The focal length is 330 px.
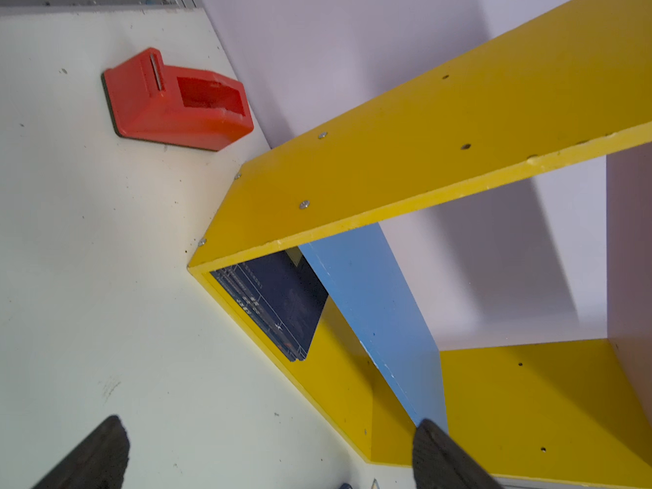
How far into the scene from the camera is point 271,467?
15.76 inches

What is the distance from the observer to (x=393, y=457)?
62.2 centimetres

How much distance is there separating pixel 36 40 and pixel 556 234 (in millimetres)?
738

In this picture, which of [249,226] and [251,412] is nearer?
[249,226]

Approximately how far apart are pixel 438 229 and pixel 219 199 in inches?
16.27

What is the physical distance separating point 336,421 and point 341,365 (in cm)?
9.4

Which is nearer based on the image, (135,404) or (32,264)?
(32,264)

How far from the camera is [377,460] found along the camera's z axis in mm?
628

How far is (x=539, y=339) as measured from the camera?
735 mm

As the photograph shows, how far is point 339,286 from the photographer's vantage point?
1.087ft

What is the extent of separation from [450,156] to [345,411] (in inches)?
18.76

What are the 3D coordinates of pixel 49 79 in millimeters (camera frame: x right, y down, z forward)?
(-240, -135, 248)

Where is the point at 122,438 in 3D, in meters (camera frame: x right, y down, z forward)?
(-0.057, 0.051, 0.083)

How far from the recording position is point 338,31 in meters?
0.503

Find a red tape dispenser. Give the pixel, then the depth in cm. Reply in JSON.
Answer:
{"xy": [177, 101], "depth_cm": 30.1}

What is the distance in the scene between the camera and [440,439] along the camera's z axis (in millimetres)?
89

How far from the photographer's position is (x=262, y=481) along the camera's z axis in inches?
15.03
